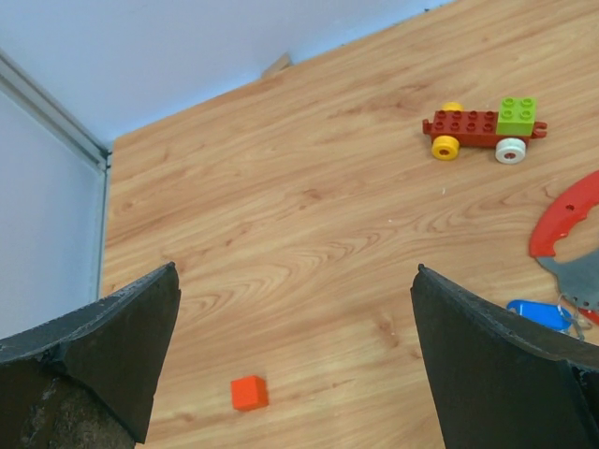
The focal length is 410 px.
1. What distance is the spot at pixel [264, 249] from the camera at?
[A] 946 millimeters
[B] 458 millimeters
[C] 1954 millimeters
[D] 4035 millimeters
[B]
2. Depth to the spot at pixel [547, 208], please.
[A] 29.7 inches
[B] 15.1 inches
[B]
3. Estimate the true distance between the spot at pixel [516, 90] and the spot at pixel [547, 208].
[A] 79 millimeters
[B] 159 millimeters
[B]
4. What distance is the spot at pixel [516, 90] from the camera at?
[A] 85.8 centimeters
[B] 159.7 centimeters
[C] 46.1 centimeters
[C]
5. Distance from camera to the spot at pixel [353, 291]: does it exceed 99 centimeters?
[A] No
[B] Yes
[A]
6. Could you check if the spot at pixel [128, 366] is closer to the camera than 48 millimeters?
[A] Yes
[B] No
[B]
